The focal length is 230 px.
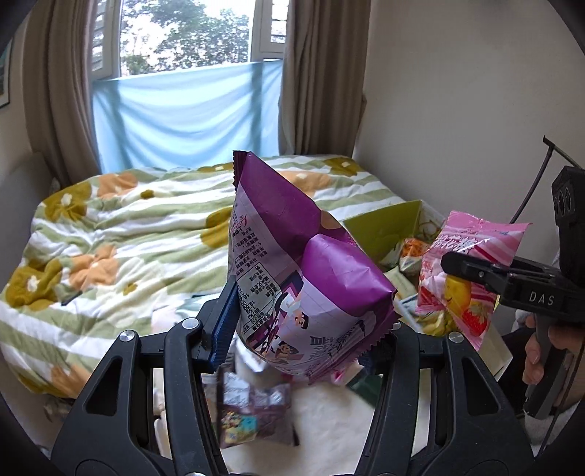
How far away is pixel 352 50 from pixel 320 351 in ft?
4.932

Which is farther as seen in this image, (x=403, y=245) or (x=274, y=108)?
(x=274, y=108)

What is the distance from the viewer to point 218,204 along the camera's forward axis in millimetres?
927

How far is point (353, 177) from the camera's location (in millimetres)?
1204

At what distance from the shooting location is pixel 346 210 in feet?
3.245

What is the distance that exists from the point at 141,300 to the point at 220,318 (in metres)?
0.695

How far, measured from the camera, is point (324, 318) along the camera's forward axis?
0.238 ft

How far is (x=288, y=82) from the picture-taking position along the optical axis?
1.071 m

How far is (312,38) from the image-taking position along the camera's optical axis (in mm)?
914

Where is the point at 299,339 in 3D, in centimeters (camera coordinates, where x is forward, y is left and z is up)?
(8.1, -0.3, -4.6)

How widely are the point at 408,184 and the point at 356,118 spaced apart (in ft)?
1.880

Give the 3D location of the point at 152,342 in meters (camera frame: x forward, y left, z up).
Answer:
(0.067, 0.055, -0.046)

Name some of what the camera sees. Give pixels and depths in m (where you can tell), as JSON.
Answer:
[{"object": "box", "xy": [384, 227], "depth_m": 0.486}, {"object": "purple snack bag", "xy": [293, 264]}]

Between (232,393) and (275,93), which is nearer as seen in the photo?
(232,393)

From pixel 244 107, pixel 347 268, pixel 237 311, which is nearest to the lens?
pixel 347 268

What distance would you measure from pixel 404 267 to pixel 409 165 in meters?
0.875

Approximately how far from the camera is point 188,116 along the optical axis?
3.708 ft

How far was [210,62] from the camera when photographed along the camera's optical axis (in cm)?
101.2
